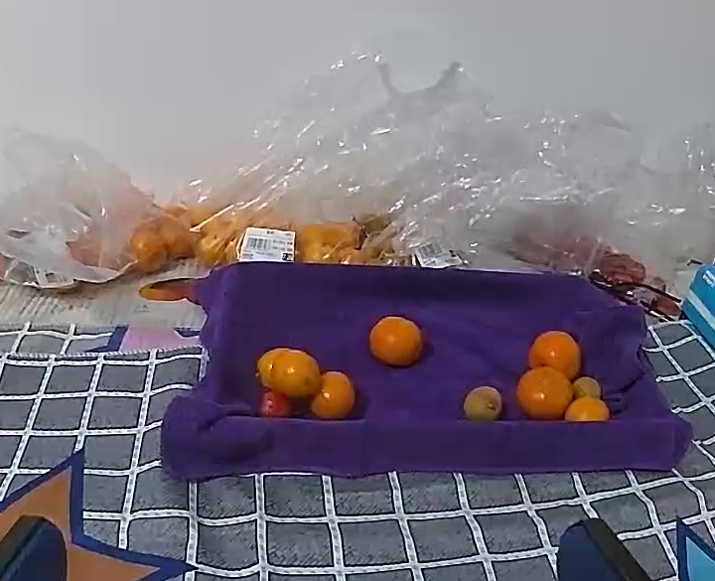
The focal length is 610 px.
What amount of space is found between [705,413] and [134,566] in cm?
45.0

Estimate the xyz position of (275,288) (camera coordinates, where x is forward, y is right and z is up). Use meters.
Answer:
(0.520, -0.070, 0.002)

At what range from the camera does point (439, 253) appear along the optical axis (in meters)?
0.58

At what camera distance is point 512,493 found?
370 mm

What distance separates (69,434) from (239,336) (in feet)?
0.48

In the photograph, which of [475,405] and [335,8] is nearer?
[475,405]

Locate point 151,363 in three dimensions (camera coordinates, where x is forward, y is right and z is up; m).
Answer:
(0.452, -0.159, -0.056)

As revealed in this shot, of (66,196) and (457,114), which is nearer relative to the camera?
(66,196)

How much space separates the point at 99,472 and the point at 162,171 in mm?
375

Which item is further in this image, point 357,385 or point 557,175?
point 557,175

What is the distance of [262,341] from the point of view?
0.47m

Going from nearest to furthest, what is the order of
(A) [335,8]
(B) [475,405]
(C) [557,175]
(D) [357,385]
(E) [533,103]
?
(B) [475,405]
(D) [357,385]
(C) [557,175]
(A) [335,8]
(E) [533,103]

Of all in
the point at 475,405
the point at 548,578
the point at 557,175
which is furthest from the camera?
the point at 557,175

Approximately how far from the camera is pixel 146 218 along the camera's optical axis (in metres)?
0.59

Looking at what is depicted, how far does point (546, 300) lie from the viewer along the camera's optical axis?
0.56 m

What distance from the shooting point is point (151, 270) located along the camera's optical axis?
57.6 centimetres

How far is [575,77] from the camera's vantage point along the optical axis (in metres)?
0.64

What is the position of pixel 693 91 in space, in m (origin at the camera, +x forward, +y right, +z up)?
(0.664, 0.427, 0.260)

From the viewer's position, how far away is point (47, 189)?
0.43 m

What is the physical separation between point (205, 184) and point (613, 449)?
1.460 ft

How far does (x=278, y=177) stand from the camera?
0.58 m

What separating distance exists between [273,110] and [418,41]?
0.581 feet

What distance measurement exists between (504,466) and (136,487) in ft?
0.77
